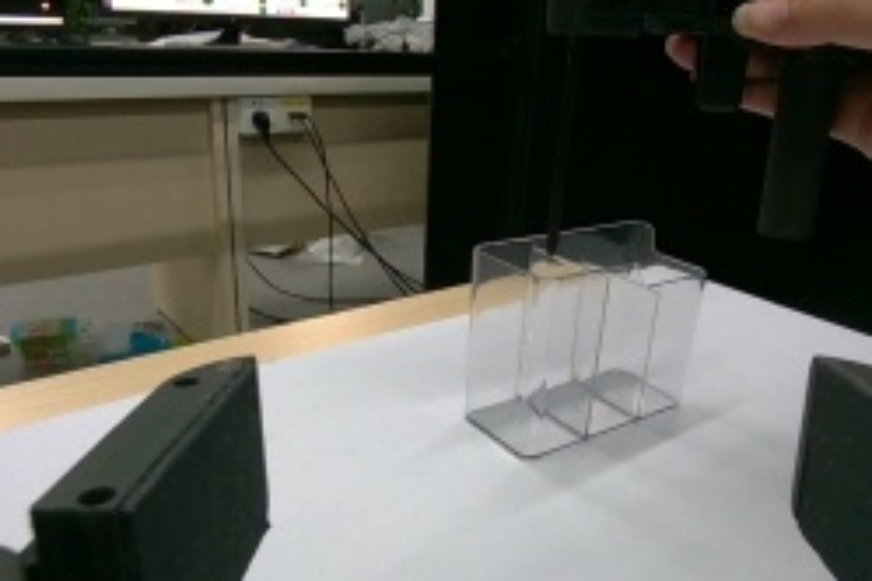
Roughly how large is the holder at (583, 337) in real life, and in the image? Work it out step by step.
Real span ≈ 12.1 cm
Edges: (584, 229), (584, 439)
Span in the image = 439 - 229 = 210 px
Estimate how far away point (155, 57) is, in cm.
138.9
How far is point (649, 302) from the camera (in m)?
0.406
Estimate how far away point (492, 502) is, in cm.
36.6
